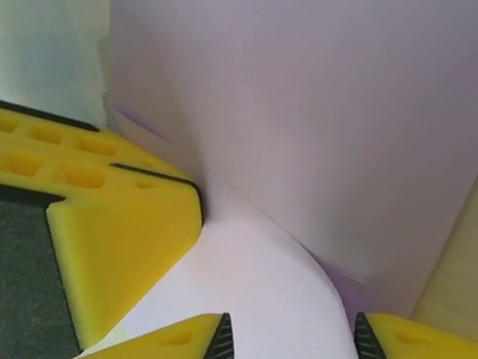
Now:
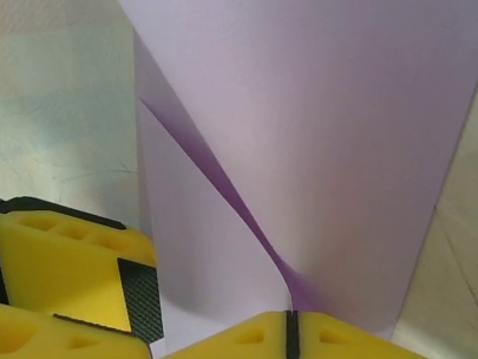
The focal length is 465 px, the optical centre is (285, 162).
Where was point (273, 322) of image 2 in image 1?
moved
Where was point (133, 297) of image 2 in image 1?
hidden
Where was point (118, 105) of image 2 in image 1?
[84, 48]
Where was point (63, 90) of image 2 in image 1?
[13, 31]
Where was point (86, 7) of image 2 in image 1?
out of view
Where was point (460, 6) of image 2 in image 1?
out of view
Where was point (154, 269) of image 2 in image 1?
hidden
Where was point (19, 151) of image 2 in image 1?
out of view
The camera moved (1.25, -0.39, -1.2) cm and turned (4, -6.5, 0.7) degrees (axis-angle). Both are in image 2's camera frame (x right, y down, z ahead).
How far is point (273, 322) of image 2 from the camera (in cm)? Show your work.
Same point in image 1: it moved, so can't triangulate
Depth by eye ~ 8.4 cm
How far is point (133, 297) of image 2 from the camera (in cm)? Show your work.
Same point in image 1: hidden, so can't triangulate
Depth by eye ~ 13.5 cm
